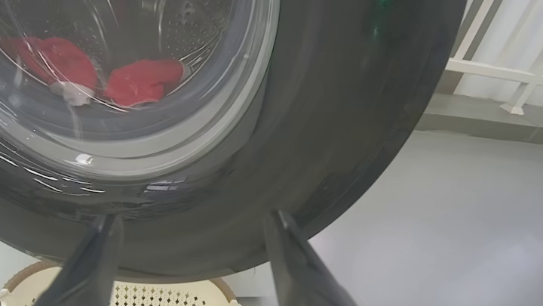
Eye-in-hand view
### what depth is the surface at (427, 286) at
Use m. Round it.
0.82

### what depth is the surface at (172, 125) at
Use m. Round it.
0.42

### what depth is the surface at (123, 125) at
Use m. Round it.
0.42

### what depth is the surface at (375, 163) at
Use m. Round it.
0.26

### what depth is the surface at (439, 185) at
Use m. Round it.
1.17

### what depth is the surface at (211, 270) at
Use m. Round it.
0.31

